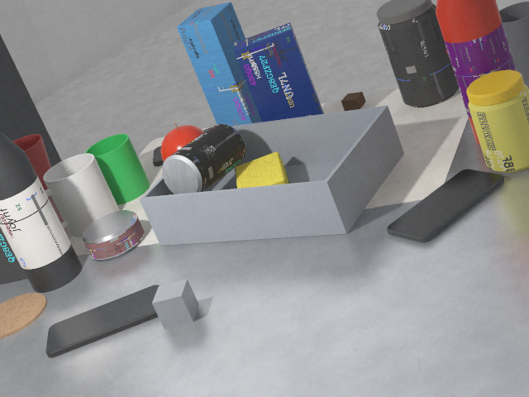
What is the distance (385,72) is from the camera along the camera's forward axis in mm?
3741

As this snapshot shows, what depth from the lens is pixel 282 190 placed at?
4.736ft

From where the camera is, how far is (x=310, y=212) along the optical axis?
144.1 centimetres

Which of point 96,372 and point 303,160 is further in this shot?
point 303,160

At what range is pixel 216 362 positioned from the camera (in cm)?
127.8

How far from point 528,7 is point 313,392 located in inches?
30.04

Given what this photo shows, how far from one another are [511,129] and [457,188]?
0.098 m

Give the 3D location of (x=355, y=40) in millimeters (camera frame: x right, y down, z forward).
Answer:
(328, -568, 4132)

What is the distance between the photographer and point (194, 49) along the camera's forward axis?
1.733 metres

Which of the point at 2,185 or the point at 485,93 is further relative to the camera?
the point at 2,185

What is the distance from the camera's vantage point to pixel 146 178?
1806mm

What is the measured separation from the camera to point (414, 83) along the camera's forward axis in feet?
5.483

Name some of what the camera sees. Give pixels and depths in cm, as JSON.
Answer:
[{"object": "mug", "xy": [121, 167], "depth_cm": 176.3}]

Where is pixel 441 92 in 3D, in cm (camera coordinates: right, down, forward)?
(25.8, -15.4, 167.4)

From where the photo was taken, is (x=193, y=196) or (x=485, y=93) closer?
(x=485, y=93)

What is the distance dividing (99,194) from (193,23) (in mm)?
290

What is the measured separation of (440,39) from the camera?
165.5cm

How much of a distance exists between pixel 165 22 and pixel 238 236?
3.926 metres
